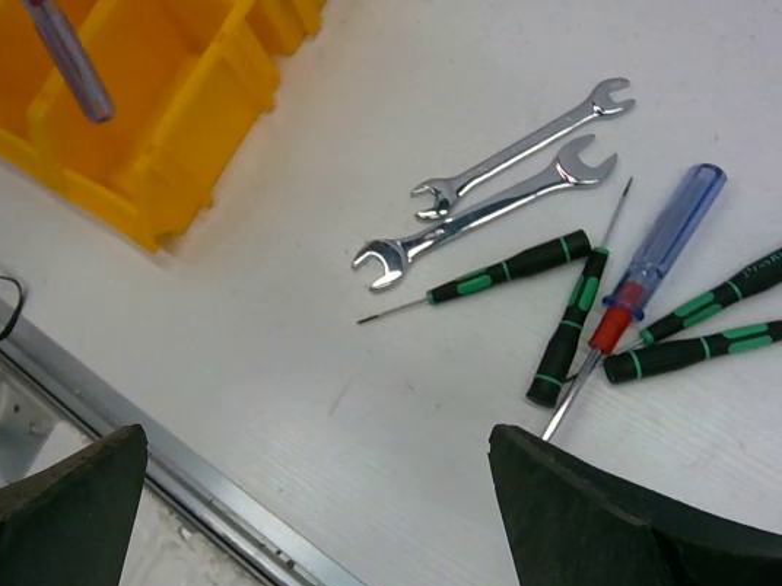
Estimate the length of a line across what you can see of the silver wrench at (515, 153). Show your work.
True size ≈ 12.1 cm
Endpoints: (436, 198), (611, 99)
Size in the image = √((611 - 436)² + (198 - 99)²) = 201 px
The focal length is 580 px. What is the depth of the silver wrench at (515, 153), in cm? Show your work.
Distance from the camera = focal length · true size / size in the image = 580 · 12.1 / 201 = 34.9 cm
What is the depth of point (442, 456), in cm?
34.2
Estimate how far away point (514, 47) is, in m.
0.38
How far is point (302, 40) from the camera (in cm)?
44.3
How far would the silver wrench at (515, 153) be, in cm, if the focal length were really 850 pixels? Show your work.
Distance from the camera = focal length · true size / size in the image = 850 · 12.1 / 201 = 51.2 cm
